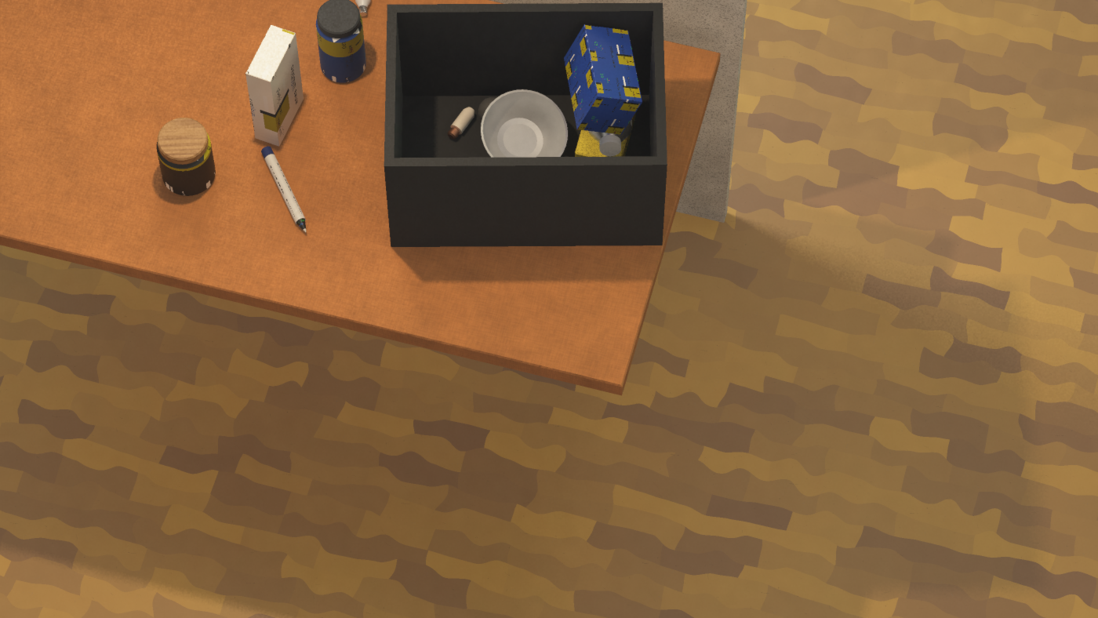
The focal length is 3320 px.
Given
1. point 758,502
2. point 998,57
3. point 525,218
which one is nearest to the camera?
point 525,218

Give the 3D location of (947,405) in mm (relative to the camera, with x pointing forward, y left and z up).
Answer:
(5293, -636, -153)

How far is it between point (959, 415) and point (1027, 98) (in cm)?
61.2

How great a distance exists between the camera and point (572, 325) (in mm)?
4589

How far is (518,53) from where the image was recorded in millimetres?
4666

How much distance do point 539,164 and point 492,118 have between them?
262 mm

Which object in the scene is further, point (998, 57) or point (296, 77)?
point (998, 57)

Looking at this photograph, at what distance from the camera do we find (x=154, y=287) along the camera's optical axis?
17.698 feet

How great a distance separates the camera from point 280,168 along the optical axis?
15.404ft

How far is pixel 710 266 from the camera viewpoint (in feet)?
17.76

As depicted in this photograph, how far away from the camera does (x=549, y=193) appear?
177.97 inches

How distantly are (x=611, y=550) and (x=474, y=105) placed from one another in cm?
81.3

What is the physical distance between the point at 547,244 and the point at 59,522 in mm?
1033

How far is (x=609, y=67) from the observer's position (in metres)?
4.55

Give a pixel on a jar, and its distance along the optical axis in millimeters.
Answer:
(340, 41), 4677 millimeters

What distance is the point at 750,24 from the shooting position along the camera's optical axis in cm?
563.7

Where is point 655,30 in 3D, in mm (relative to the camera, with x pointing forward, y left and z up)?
(4558, -146, 383)

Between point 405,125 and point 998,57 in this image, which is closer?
point 405,125
